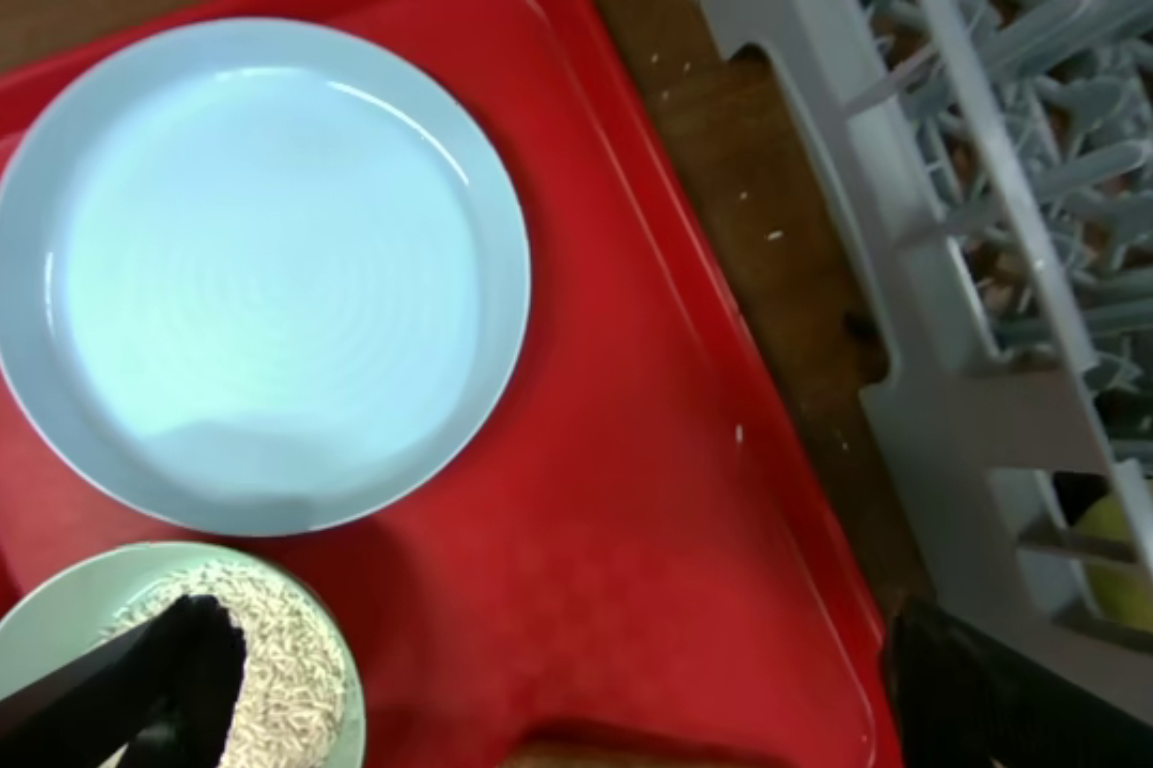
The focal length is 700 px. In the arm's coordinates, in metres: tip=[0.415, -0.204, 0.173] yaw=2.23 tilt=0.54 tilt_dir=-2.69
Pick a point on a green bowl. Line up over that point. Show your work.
Green bowl: at (43, 634)
Going straight down, the gripper lands at: (501, 506)
Error right in the picture ≈ -0.144 m
Error up in the picture ≈ -0.037 m
Picture right, in the arm's axes = (cos(yaw), sin(yaw)) = (cos(2.23), sin(2.23)) = (-0.612, 0.790)
Picture up, in the arm's axes = (-sin(yaw), cos(yaw)) = (-0.790, -0.612)
Move = error right × picture right + error up × picture up = -0.144 × (-0.612, 0.790) + (-0.037) × (-0.790, -0.612) = (0.117, -0.091) m
Goal = tip + move = (0.415, -0.204) + (0.117, -0.091) = (0.532, -0.295) m
Distance to move = √(0.117² + (-0.091)²) = 0.148 m
Lined up before the move (within 0.02 m)? 0.148 ≥ 0.02, so no
